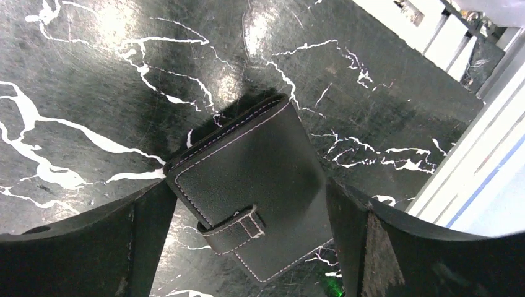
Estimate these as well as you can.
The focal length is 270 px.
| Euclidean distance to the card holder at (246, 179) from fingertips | 1.2 cm |
